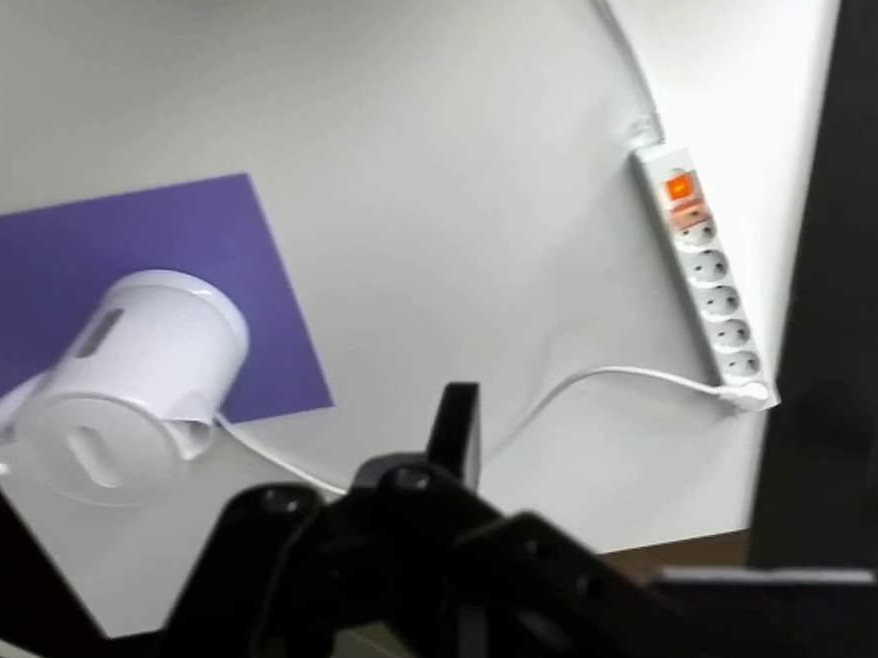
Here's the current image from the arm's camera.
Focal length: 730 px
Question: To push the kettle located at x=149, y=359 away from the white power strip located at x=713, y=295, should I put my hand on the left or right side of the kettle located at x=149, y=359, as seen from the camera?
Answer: right

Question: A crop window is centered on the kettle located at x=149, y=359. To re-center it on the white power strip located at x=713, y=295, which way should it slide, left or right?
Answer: right

